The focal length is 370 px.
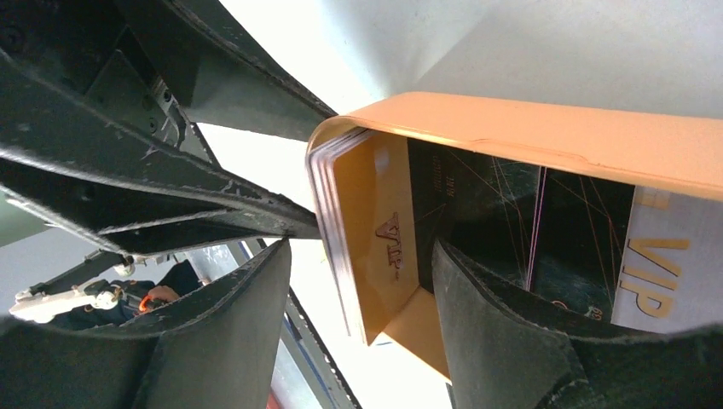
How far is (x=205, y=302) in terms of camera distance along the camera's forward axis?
83 mm

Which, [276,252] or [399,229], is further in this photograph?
[399,229]

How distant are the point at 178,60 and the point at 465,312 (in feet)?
0.437

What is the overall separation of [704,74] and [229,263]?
1.727 ft

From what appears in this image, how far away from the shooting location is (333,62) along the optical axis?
0.179 meters

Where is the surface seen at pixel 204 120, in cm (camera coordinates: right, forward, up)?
(-7.4, 16.8, 3.9)

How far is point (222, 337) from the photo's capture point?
7.5 cm

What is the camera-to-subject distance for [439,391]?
9.59 inches

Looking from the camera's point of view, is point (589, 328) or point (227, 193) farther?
point (227, 193)

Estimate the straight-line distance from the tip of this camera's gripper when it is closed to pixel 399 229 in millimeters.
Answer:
19

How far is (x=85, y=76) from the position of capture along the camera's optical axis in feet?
0.385

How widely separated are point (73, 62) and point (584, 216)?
161 mm

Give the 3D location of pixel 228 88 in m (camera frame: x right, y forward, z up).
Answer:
(-0.054, 0.145, 0.046)

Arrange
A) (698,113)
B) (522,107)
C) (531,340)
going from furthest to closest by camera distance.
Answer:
(522,107), (698,113), (531,340)

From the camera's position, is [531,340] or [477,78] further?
[477,78]

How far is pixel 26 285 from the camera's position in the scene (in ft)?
5.528

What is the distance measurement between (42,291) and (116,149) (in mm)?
1116

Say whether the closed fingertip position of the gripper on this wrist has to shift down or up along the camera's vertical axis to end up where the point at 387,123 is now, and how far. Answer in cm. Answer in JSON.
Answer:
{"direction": "up", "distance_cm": 4.1}

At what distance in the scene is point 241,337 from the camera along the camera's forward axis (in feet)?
0.286

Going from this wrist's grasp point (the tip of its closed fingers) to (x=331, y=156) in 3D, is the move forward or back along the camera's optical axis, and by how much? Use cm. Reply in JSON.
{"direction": "back", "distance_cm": 3.0}

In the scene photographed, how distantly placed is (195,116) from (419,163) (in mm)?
104

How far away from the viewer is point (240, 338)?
0.087 metres

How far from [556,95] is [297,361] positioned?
454mm

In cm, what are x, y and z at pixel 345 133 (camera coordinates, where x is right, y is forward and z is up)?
(-0.7, 12.7, 2.5)

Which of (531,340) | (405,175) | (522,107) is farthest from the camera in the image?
(405,175)

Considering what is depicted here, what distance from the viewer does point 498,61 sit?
0.119 meters

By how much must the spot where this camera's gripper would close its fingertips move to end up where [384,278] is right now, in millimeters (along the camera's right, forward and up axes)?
(10, 6, -14)
